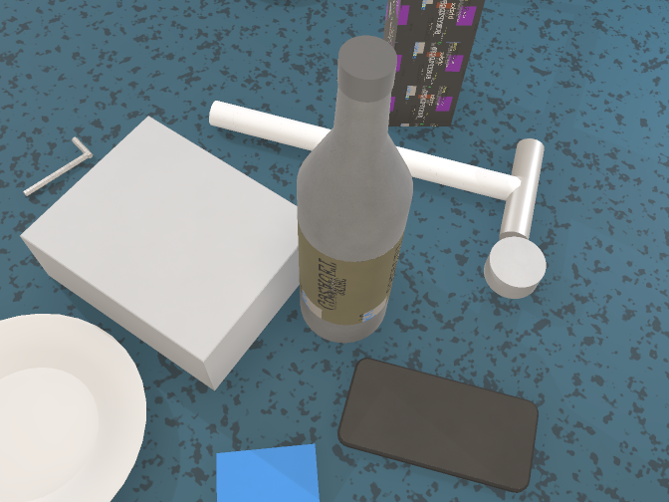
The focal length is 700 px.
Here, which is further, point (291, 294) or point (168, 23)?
point (168, 23)

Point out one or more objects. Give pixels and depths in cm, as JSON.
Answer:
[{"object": "hex key", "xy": [63, 168], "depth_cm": 67.2}, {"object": "plate", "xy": [31, 414], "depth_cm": 56.3}, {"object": "cylinder", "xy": [515, 267], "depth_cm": 61.5}, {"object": "phone", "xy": [440, 424], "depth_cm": 56.3}]

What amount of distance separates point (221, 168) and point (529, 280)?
0.282 metres

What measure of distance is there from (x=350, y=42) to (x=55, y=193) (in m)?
0.408

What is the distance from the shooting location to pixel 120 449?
1.775ft

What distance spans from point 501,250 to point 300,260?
0.651ft

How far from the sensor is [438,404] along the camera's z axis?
571 millimetres

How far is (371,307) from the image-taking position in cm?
55.0

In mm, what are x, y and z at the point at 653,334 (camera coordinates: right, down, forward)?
(284, 74, 615)

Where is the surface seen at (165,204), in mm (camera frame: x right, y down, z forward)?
(-137, -38, 581)

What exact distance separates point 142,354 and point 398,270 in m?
0.232

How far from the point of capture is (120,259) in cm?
55.6

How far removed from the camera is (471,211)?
2.198ft

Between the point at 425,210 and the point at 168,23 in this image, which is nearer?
the point at 425,210

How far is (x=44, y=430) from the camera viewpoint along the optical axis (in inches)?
21.95

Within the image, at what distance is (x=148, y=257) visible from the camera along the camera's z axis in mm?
557

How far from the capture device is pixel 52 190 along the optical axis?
26.24 inches
